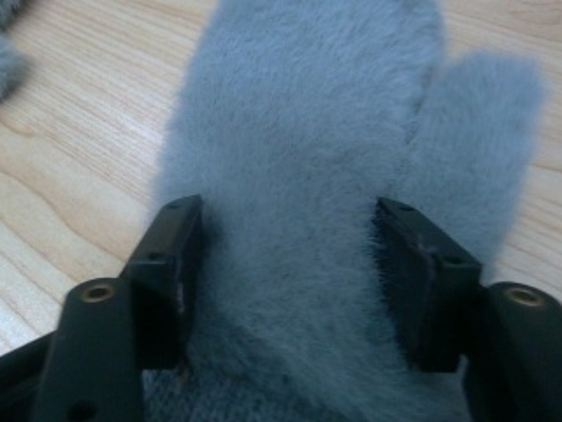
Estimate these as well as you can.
- Say whether the spot at (43,255) is located less than 0.091 metres from the camera that shot this.
- No.
- Say whether the spot at (164,211) is located less than 0.19 metres from the camera that shot this.
- Yes.
- Say whether the spot at (9,139) is located less than 0.06 metres from the camera that shot this.
- No.
